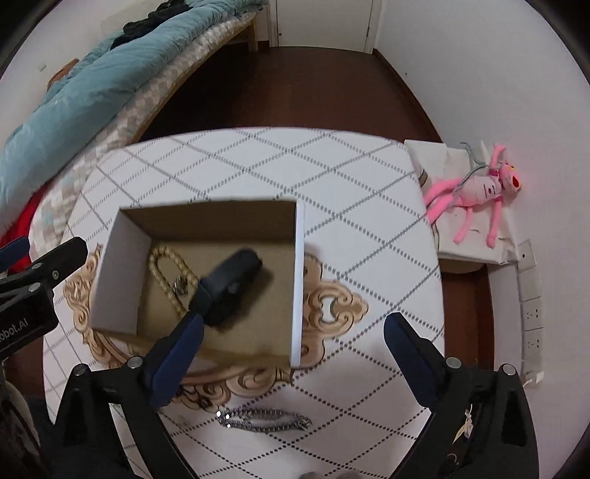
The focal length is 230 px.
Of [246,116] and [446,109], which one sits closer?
[446,109]

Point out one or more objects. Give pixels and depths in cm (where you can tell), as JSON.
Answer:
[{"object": "open cardboard box", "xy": [299, 265], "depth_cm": 14.8}, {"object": "silver chain bracelet", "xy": [264, 422]}, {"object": "pink plush toy", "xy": [476, 188], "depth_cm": 49.4}, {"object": "wooden bead bracelet", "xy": [168, 267]}, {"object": "black watch band", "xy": [231, 286]}]

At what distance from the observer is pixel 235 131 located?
29.9 cm

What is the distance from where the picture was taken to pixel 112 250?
16.3 centimetres

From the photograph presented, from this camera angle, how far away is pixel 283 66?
1.220 meters

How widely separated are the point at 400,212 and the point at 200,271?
0.763 feet

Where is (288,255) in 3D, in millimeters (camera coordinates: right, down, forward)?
(-4, 5, 224)

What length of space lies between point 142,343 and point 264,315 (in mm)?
114

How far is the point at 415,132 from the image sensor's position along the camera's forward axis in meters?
0.966

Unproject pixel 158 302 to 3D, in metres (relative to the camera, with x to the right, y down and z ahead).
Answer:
(-0.142, 0.055, 0.205)

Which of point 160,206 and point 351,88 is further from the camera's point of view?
point 351,88

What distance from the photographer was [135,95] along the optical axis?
1.239 feet

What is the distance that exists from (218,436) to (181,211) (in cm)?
21.6

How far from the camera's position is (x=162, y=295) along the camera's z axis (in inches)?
8.18

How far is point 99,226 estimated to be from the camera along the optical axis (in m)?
0.243

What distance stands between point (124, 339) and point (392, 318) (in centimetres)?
18.4

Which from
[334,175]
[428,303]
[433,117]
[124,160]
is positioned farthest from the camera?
[433,117]

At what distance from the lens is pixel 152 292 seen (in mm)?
208
